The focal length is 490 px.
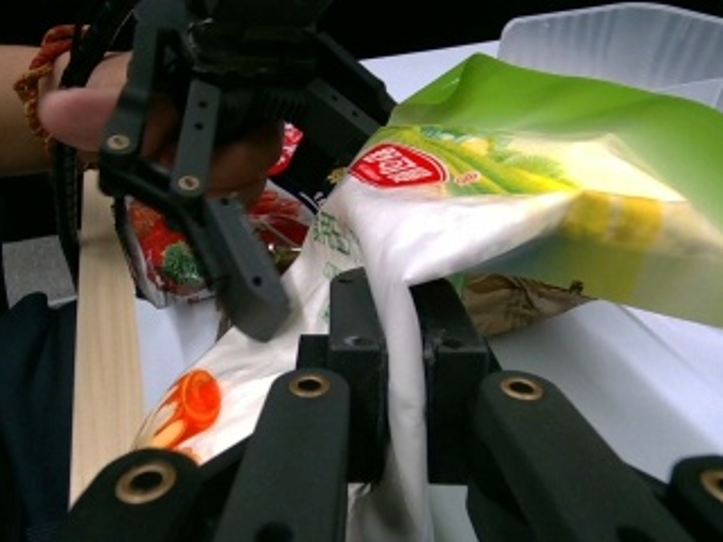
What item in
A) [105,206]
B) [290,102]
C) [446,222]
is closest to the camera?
[446,222]

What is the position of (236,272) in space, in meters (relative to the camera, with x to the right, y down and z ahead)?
(-0.034, 0.000, 0.133)

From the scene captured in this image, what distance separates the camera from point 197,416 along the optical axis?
0.313 ft

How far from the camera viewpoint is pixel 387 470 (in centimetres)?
8.0

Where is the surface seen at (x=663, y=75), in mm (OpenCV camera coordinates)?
(205, -133, 342)

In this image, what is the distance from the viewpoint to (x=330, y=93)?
7.51 inches

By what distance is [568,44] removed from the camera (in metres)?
0.35

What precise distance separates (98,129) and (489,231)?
0.15 metres

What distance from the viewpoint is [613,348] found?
0.24 metres

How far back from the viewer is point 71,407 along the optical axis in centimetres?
28.5

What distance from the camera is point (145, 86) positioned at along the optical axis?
15.2 centimetres

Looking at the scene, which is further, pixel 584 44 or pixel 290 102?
pixel 584 44

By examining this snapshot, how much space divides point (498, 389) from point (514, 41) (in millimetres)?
342

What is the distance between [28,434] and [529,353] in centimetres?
27.9

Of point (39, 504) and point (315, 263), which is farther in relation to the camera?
point (39, 504)

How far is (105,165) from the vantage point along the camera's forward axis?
0.14 m

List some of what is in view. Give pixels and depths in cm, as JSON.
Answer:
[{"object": "green-white bag", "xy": [538, 213], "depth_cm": 9.2}]
